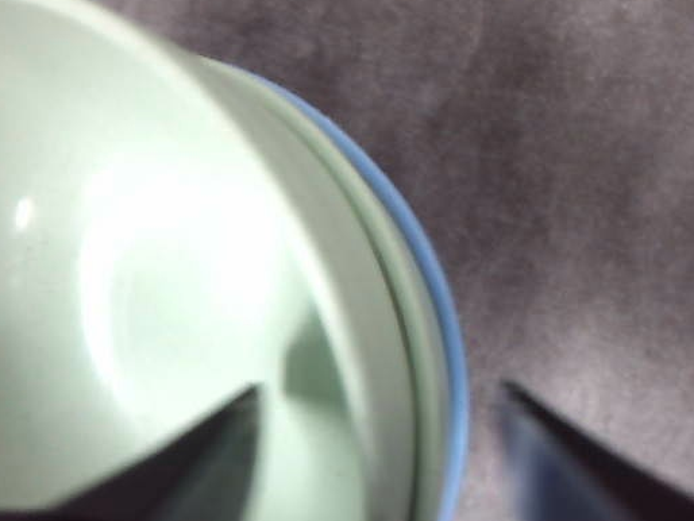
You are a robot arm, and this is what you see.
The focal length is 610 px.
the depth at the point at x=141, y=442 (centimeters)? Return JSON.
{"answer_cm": 15.6}
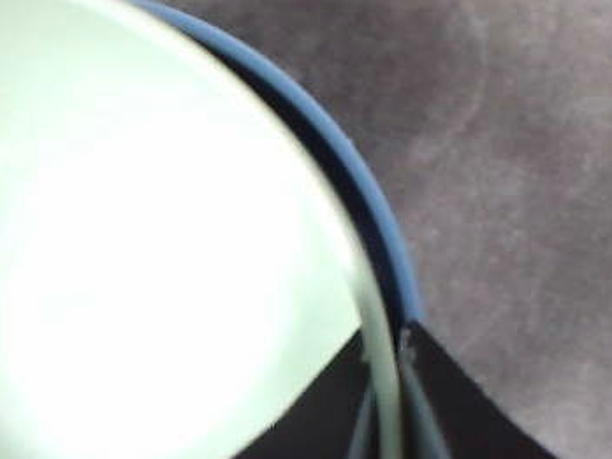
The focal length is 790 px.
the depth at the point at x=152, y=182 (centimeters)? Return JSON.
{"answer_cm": 16.0}
